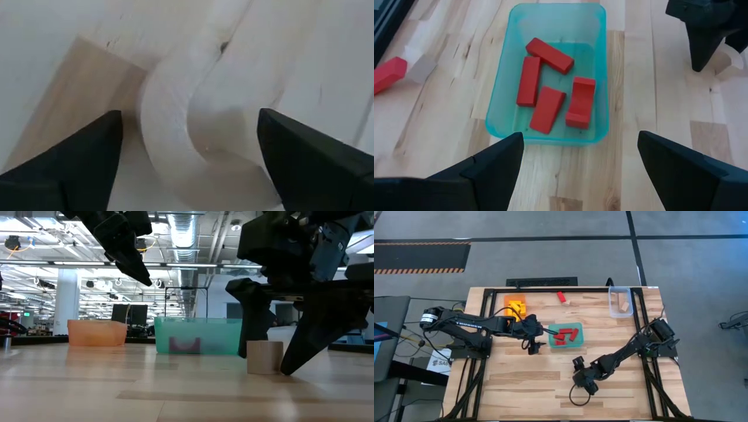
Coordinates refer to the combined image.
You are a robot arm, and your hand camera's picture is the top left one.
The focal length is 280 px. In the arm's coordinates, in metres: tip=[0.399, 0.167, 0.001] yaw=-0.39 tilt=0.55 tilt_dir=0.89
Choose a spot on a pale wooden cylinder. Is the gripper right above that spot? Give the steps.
Pale wooden cylinder: pixel (170, 144)
Going straight down, the gripper lands at: (188, 121)
Gap right in the picture: about -0.012 m
Gap up in the picture: about -0.007 m
Picture right, in the arm's axes = (cos(yaw), sin(yaw)) = (cos(-0.39), sin(-0.39)) = (0.925, -0.380)
Picture up, in the arm's axes = (-sin(yaw), cos(yaw)) = (0.380, 0.925)
Move = gap right * picture right + gap up * picture up = -0.012 * (0.925, -0.380) + (-0.007) * (0.380, 0.925) = (-0.014, -0.002) m
New position = tip + move = (0.399, 0.167) + (-0.014, -0.002) = (0.385, 0.165) m
Distance to move = sqrt((-0.014)^2 + (-0.002)^2) = 0.014 m
Lined up (within 0.02 m)? 0.014 < 0.02, so yes
